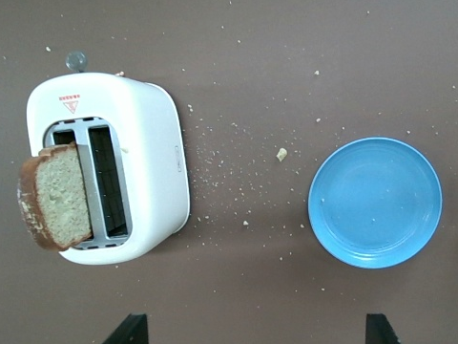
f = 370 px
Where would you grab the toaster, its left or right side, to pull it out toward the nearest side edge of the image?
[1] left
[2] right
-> [1]
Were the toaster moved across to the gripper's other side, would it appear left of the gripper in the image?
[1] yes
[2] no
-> [2]
